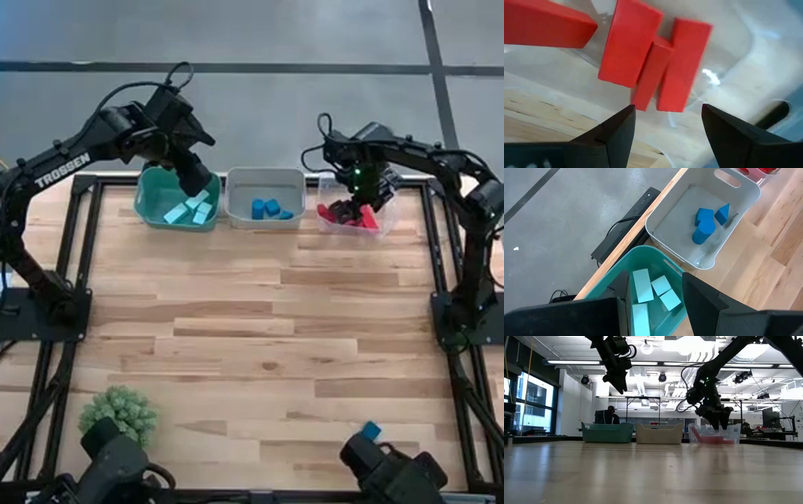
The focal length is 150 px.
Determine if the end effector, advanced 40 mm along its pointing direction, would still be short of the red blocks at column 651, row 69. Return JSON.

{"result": false}

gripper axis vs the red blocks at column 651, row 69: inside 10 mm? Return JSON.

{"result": false}

